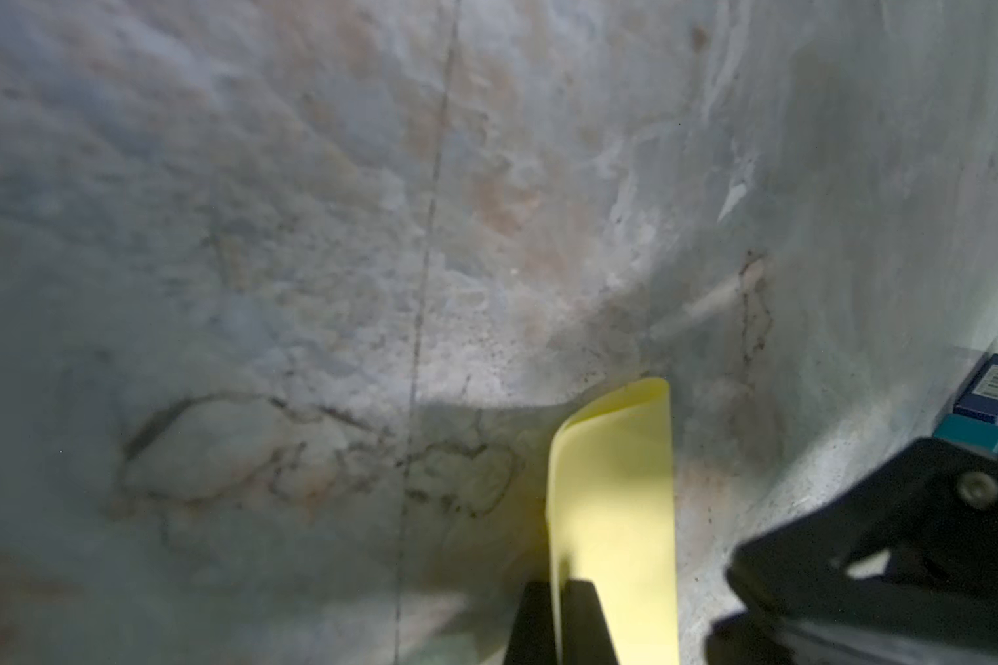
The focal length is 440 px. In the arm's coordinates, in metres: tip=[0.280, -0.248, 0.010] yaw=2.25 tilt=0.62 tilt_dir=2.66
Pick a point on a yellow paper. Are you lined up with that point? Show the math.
Yellow paper: at (618, 498)
Going straight down, the gripper lands at: (547, 588)
Gap right in the picture ≈ 0.019 m
Gap up in the picture ≈ 0.016 m
Picture right, in the arm's axes = (cos(yaw), sin(yaw)) = (cos(2.25), sin(2.25)) = (-0.628, 0.778)
Picture up, in the arm's axes = (-sin(yaw), cos(yaw)) = (-0.778, -0.628)
Move = gap right × picture right + gap up × picture up = 0.019 × (-0.628, 0.778) + 0.016 × (-0.778, -0.628) = (-0.024, 0.005) m
New position = tip + move = (0.280, -0.248) + (-0.024, 0.005) = (0.256, -0.243) m
Length of the move = √((-0.024)² + 0.005²) = 0.025 m
Lined up (within 0.02 m)? 0.025 ≥ 0.02, so no
